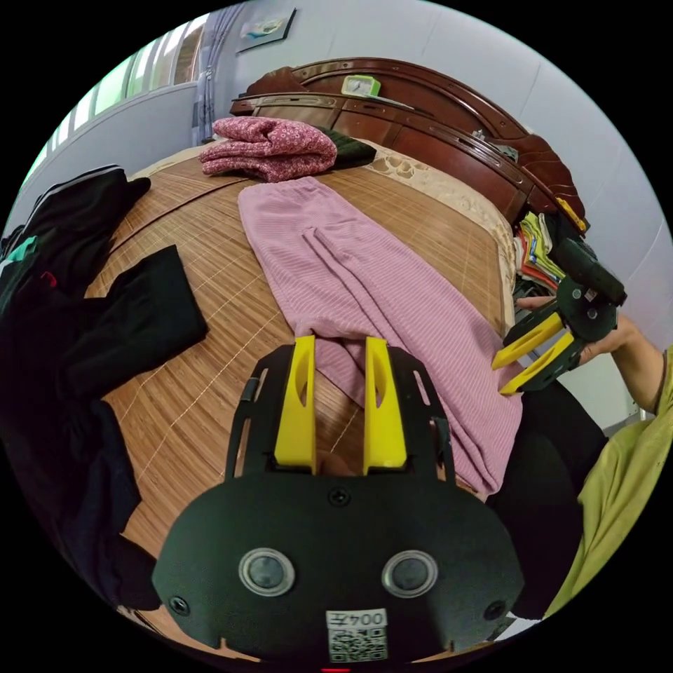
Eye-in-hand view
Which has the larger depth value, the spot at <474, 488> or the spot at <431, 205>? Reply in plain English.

The spot at <431, 205> is the farther one.

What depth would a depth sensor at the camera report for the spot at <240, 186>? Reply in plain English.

It's 46.4 cm away.

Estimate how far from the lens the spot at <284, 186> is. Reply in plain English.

Estimated at 40.8 cm.

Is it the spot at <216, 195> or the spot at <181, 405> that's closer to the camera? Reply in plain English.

The spot at <181, 405> is closest.

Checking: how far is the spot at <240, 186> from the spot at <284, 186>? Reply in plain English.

Straight line: 20.2 cm.

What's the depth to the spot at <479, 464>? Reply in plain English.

19.9 cm from the camera.

